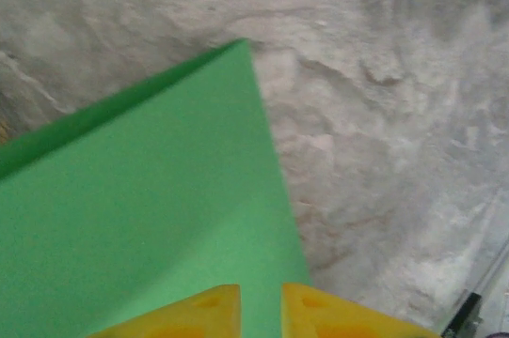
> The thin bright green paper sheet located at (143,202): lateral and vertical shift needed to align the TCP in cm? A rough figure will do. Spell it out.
three centimetres to the left; two centimetres up
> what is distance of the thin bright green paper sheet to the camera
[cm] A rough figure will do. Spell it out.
ten centimetres
